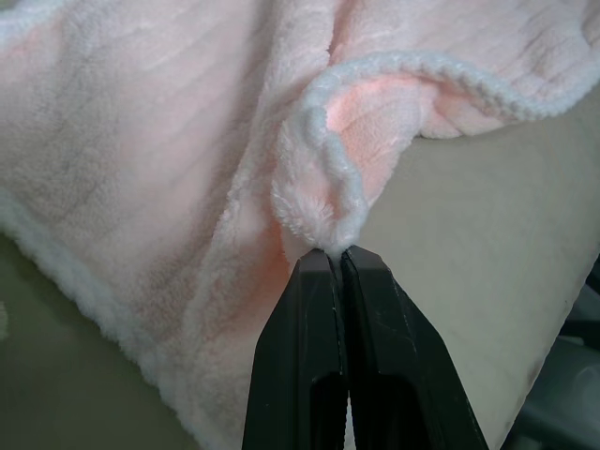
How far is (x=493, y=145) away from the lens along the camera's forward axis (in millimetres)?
172

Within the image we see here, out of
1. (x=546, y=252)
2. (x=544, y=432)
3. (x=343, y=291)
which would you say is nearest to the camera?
(x=343, y=291)

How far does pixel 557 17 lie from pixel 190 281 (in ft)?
0.795

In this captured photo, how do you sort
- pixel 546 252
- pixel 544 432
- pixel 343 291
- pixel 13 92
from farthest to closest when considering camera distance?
pixel 544 432 → pixel 546 252 → pixel 13 92 → pixel 343 291

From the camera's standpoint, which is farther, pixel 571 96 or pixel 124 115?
pixel 571 96

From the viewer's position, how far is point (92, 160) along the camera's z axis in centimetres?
12.5

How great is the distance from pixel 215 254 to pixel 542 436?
0.352 m

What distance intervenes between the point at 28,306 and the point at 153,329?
3.8cm

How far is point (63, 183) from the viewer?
12.1cm

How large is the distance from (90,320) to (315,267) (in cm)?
7.7

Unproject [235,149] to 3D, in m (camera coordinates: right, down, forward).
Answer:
(-0.024, -0.029, 0.138)

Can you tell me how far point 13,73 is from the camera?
12.9cm

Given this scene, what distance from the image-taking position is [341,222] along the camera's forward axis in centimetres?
8.7

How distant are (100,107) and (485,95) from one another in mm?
149

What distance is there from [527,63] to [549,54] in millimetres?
17

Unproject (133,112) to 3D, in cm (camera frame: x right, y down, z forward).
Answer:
(-6.1, -4.2, 13.4)

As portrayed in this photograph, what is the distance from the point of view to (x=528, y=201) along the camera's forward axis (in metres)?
0.169

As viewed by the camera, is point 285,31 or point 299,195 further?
point 285,31

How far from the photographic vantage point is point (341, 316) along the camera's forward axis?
0.080 meters

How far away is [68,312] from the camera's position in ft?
0.364

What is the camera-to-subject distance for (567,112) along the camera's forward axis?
7.52 inches

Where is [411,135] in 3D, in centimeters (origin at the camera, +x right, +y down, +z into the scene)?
(3.8, -3.2, 12.8)
